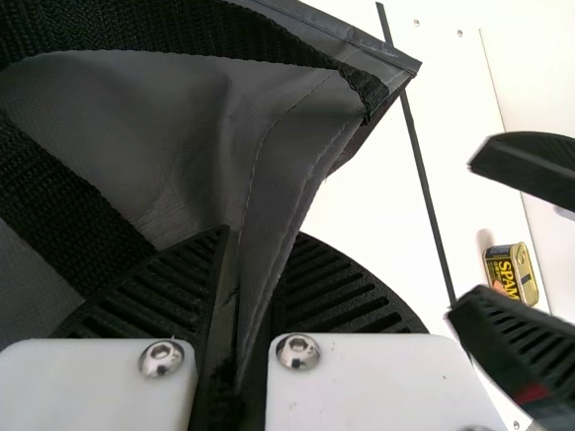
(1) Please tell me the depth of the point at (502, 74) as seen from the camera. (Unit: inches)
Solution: It's about 29.0 inches away.
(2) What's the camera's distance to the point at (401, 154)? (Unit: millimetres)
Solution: It's 549 millimetres away.
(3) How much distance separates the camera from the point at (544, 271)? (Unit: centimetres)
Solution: Its depth is about 74.8 centimetres.
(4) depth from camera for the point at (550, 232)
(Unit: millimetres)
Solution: It's roughly 725 millimetres from the lens.
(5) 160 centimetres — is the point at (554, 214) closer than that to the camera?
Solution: yes
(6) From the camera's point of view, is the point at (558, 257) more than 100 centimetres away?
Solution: no
